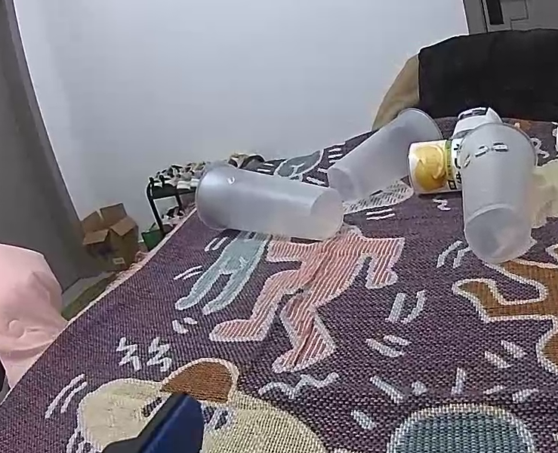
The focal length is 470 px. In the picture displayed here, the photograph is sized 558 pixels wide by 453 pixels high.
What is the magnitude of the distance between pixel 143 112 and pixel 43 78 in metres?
0.85

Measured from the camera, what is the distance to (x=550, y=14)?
4.644 feet

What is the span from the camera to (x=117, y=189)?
2.79m

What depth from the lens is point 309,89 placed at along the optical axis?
78.89 inches

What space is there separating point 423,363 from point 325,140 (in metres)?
1.87

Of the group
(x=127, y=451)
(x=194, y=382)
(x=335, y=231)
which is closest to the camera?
(x=127, y=451)

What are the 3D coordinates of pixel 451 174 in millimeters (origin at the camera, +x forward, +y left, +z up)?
(486, -188, 59)

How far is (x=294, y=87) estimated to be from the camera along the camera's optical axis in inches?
79.79

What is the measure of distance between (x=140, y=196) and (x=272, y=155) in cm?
96.7

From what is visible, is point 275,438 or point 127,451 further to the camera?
point 275,438

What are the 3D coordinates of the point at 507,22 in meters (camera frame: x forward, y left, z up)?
(1.506, -0.834, 0.812)

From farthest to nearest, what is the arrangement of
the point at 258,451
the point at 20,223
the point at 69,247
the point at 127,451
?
the point at 69,247
the point at 20,223
the point at 258,451
the point at 127,451

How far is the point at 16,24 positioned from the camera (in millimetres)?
2372

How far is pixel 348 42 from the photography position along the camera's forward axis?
1.83 m

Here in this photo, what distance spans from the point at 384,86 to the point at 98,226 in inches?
78.55

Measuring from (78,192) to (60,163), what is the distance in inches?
9.11

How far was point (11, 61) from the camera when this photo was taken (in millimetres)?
2414

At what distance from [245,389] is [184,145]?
224.5cm

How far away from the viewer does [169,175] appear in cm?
228.5

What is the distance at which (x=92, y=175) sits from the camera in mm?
2839

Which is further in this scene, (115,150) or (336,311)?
(115,150)

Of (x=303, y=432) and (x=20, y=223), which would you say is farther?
(x=20, y=223)

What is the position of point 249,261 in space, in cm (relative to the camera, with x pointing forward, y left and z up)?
(50.5, 3.2, -3.8)
